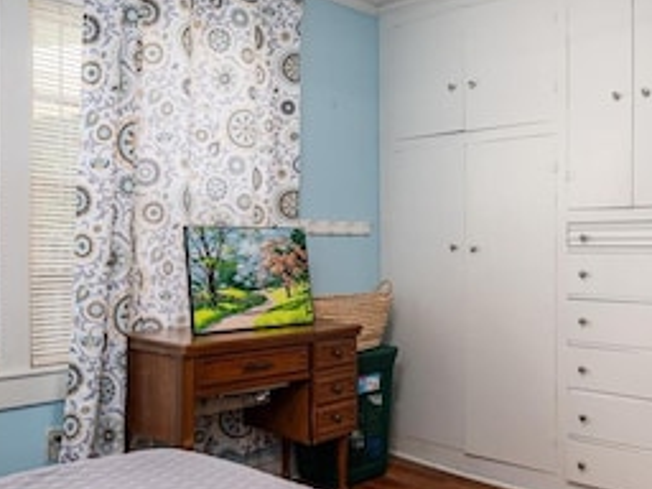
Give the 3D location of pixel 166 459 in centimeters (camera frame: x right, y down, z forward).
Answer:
(-38, 55, 189)

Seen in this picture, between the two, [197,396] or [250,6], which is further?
[250,6]

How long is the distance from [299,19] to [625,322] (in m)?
2.25

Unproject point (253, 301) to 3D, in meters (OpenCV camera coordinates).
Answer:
(-0.29, 0.26, 3.28)

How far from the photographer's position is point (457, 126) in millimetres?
3545

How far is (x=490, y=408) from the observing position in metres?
3.35

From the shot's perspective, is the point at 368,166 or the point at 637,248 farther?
the point at 368,166

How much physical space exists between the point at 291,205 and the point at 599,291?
1627 millimetres

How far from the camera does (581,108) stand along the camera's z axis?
294 cm

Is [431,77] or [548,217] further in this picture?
[431,77]

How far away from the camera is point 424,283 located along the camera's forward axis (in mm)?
3751

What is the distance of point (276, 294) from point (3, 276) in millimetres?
1023

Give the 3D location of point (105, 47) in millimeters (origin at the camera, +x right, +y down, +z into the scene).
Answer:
(-817, -785, 3082)

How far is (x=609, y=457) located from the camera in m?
2.79

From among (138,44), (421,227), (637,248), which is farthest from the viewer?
(421,227)

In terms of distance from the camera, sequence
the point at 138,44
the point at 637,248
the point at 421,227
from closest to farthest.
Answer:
the point at 637,248 < the point at 138,44 < the point at 421,227

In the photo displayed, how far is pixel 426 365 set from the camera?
372 cm

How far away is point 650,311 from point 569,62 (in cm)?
122

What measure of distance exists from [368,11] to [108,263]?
6.60ft

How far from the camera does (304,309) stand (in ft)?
11.2

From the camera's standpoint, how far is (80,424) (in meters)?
2.97

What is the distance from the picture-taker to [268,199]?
3569 millimetres

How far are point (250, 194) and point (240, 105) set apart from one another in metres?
0.43
